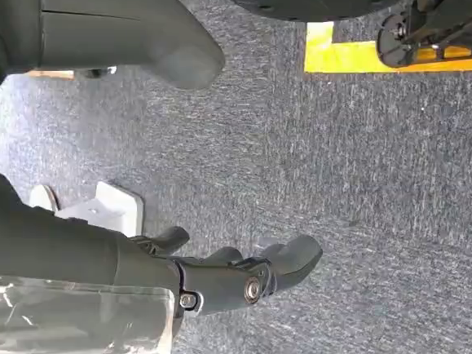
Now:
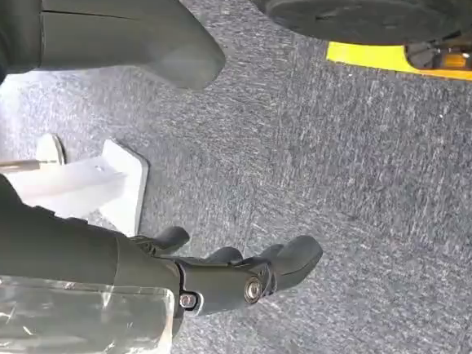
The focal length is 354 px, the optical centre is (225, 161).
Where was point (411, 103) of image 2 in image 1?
[392, 101]
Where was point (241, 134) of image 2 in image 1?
[232, 157]
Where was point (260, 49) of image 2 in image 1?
[239, 71]
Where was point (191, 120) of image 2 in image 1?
[180, 150]
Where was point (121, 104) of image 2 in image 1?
[110, 145]
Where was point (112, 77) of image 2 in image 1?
[99, 118]
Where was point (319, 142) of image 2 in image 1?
[310, 152]
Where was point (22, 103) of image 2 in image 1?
[11, 158]
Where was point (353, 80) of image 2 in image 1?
[333, 87]
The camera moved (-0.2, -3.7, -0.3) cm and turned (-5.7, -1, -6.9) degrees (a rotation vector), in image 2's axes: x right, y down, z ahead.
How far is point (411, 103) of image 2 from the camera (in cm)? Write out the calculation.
Same point in image 1: (392, 101)
Lens distortion: small
Corrected for the turn = (392, 101) rotated by (5.7, 1, 6.9) degrees = (411, 85)
Disparity in y = 85 − 103 = -18 px
Pixels from centre = 85 − 161 = -76 px
Depth = (focal length × move down − pixels from centre × move ahead) / disparity = (354 × (-3.7) − (-76) × (-0.3)) / (-18) = (-1309.8 − 22.8) / (-18) = -1332.6 / (-18) = 74.0 cm
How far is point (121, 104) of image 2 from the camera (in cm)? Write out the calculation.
Same point in image 1: (110, 145)
Lens distortion: small
Corrected for the turn = (110, 145) rotated by (5.7, 1, 6.9) degrees = (120, 96)
Disparity in y = 96 − 104 = -8 px, too small to triangulate
Depth ≈ 159.3 cm
